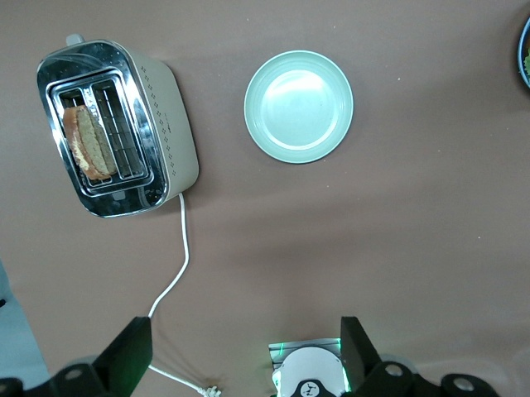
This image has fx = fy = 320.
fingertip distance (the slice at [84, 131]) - 0.393 m
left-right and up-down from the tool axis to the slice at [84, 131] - left: 0.240 m; up: 0.134 m
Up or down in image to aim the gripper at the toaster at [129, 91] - up
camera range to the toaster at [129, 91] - 0.445 m
